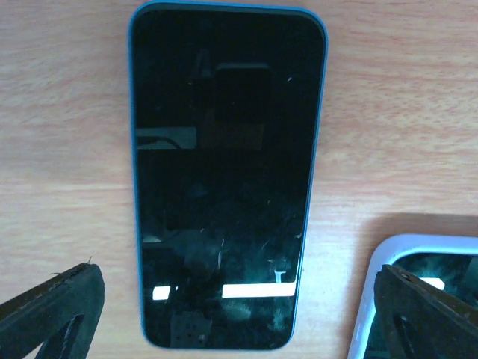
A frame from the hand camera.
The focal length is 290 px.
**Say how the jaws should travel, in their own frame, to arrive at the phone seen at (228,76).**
left by 0.4 cm, up by 5.8 cm, forward by 4.3 cm

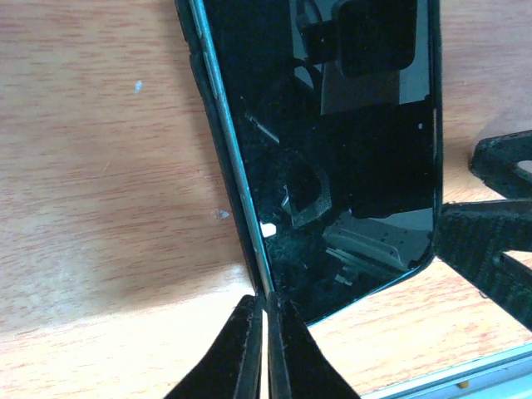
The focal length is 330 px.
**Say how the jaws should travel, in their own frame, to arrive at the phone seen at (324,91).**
right by 1.7 cm, up by 5.8 cm, forward by 2.8 cm

